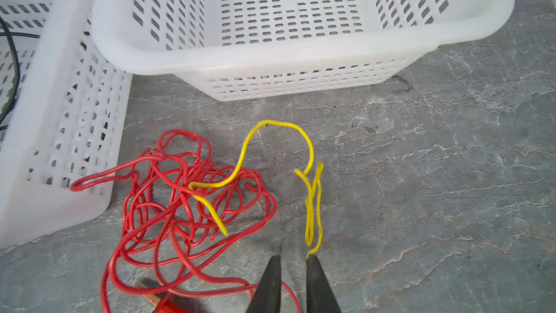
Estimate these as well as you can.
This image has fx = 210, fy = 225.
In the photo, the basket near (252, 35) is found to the left of the gripper.
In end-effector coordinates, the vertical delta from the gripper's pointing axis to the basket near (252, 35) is 3.6 in up.
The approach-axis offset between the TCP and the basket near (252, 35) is 8.5 in.
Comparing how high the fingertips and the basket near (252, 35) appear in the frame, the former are lower.
